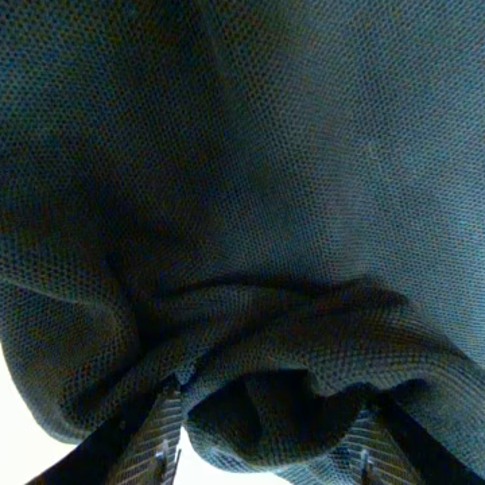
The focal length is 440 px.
Please report the distance between the fingertips and the grey garment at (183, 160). No need to be exact. Write numbers in words. Five centimetres
